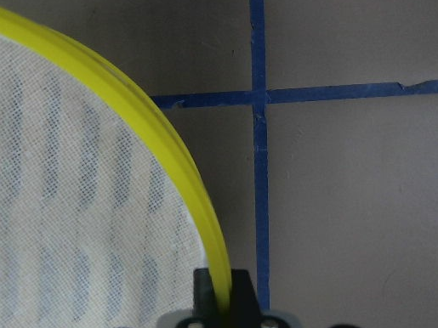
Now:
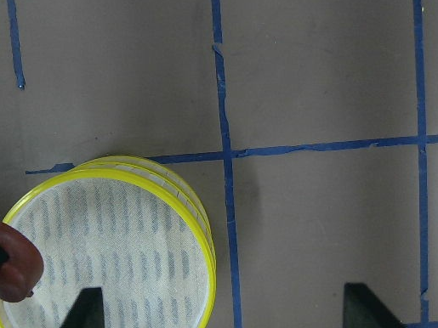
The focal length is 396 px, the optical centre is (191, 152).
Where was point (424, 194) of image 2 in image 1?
[263, 185]
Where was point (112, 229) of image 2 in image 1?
out of view
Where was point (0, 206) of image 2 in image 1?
out of view
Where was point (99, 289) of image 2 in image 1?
on the gripper
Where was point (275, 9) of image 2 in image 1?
out of view
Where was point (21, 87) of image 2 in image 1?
out of view
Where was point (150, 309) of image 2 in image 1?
out of view
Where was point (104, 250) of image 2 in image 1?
out of view
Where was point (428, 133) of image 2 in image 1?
[268, 86]
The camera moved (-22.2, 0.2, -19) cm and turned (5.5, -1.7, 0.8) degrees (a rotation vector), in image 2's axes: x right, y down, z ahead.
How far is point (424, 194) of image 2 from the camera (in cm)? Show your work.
Same point in image 1: (263, 185)
Lens distortion: small
With the camera's turn undone = (263, 185) rotated by (-5.5, 1.7, -0.8) degrees = (277, 223)
Parallax in x = 277 − 424 = -147 px
Pixels from centre = 277 − 191 = 86 px
Depth = (focal length × move right − pixels from centre × move ahead) ÷ parallax = (396 × (-22.2) − 86 × (-19)) ÷ (-147) = (-8791.2 − (-1634)) ÷ (-147) = -7157.2 ÷ (-147) = 48.7 cm
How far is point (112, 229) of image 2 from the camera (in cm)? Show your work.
Same point in image 1: out of view, so can't triangulate
Estimated depth ≈ 41.2 cm
